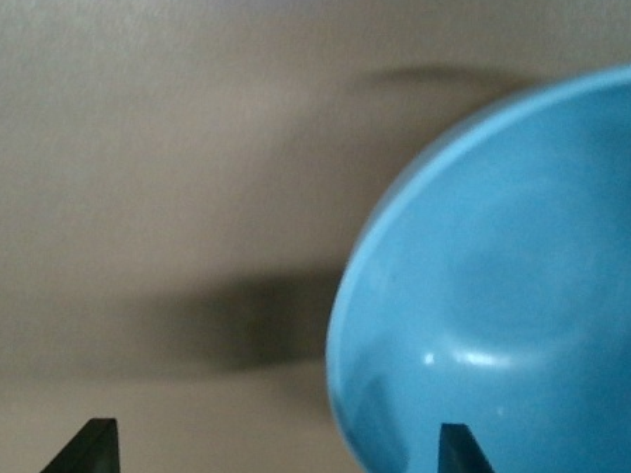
Between the point at (242, 205) and the point at (537, 16), the greater distance from the camera belongs to the point at (242, 205).
The depth of the point at (478, 6) is six inches.
The distance between the lens and the point at (186, 185) is seven inches.
